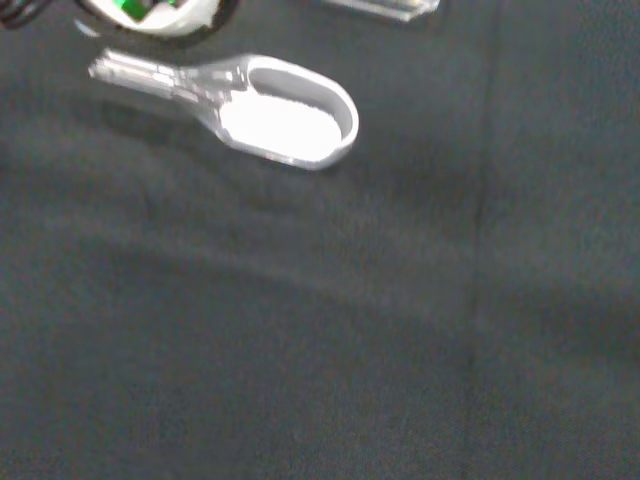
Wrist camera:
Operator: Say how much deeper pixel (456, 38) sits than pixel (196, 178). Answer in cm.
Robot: 6.1
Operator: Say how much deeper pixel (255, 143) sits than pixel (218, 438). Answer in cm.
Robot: 5.6
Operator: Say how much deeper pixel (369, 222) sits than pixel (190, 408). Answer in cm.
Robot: 4.4
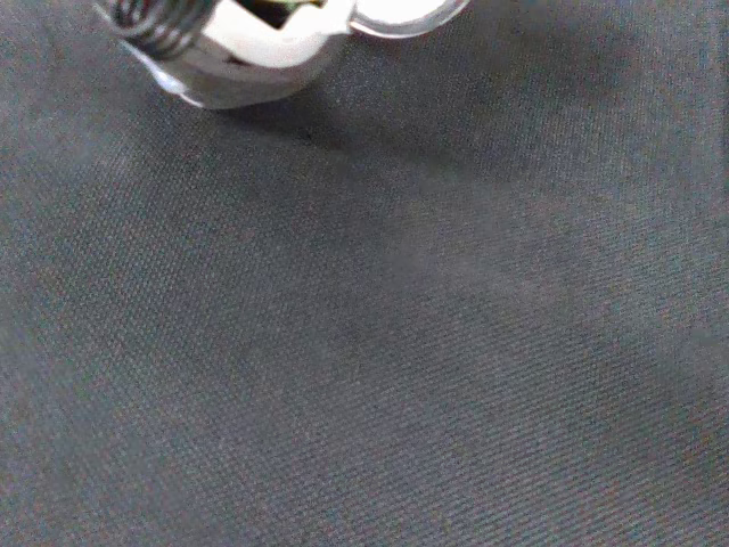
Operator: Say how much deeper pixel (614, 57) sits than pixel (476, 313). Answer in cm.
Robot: 3.5
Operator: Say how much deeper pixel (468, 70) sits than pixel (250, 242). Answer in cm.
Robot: 2.7
